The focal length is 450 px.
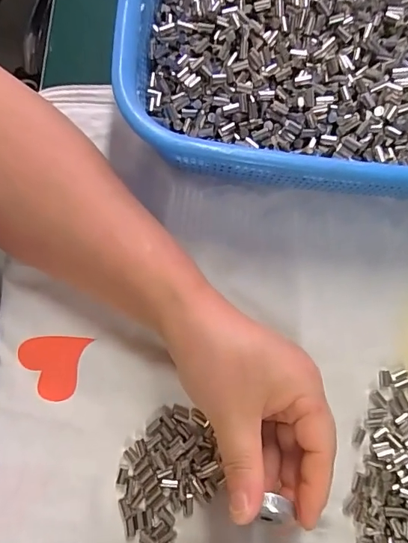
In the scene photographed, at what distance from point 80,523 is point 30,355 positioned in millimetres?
107

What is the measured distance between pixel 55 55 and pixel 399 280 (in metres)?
0.397

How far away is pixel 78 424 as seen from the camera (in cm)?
27.9

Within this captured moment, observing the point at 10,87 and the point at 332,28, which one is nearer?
the point at 10,87

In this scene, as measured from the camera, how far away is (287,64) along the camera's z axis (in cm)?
29.2

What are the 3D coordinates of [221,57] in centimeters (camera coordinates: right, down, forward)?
(1.1, -14.0, 29.7)

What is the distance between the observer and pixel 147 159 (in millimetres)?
315

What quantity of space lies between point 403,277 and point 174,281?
17.1 centimetres

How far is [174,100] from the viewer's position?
0.295m

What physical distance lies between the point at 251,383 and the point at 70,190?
14.6 centimetres

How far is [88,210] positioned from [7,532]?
202mm

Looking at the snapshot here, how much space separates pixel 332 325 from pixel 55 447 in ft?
0.645

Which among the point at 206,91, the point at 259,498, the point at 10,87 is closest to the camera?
the point at 259,498

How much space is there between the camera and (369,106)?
0.953 ft

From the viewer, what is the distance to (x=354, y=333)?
0.304 metres

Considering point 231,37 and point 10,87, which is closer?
point 10,87

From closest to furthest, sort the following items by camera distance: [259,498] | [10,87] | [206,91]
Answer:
[259,498] < [10,87] < [206,91]

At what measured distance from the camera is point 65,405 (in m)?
0.281

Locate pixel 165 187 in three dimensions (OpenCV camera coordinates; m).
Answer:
(-0.028, -0.058, 0.312)

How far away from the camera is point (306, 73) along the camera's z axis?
0.290 meters

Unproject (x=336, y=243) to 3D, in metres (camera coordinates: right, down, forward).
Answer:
(0.092, -0.019, 0.314)

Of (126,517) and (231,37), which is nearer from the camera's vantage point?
(126,517)

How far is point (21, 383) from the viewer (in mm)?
282
